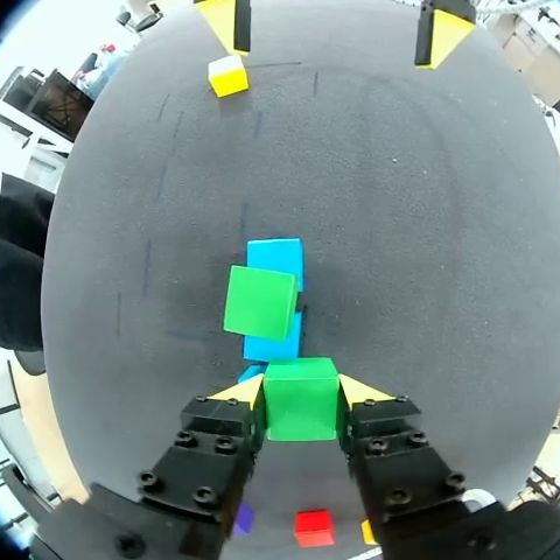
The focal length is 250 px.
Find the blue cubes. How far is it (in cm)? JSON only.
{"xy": [274, 263], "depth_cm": 13.9}
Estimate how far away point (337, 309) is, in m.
0.16
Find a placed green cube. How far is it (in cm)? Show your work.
Location: (260, 301)
Opposite edges: (226, 298), (294, 309)
Size in pixels = √((294 - 226)² + (309 - 298)²) = 69 px
Actual size ≈ 3.2 cm
Depth = focal length · actual size / size in pixels = 250 · 3.2 / 69 = 11.6 cm
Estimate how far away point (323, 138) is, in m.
0.17
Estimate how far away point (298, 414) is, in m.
0.10
